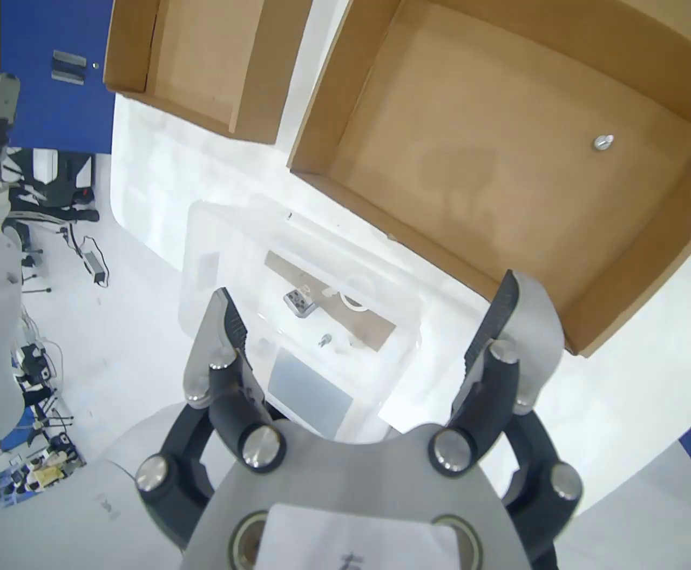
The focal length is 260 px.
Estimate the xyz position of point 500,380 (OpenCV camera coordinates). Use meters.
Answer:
(0.042, 0.032, 0.073)

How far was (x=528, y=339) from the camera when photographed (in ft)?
0.275

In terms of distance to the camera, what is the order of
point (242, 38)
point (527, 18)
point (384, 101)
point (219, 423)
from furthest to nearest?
1. point (242, 38)
2. point (384, 101)
3. point (527, 18)
4. point (219, 423)

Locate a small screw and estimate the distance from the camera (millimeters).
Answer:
(324, 340), 380 millimeters

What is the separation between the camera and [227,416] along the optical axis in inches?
2.66

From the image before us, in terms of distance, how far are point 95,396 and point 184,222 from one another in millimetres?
3418

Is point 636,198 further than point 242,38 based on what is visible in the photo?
No

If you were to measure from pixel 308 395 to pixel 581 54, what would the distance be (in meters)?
0.474

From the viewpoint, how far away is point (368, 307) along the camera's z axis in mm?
240

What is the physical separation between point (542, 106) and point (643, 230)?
14.1 centimetres

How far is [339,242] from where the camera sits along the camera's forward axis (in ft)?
1.110

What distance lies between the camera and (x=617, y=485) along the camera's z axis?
27.0 centimetres

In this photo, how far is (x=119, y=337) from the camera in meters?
2.005

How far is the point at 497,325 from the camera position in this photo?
0.090 m

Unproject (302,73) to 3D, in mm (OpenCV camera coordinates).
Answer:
(-65, -240, 308)

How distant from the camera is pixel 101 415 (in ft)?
8.015

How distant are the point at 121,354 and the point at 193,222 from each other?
262.7cm

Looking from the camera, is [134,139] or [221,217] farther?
[134,139]
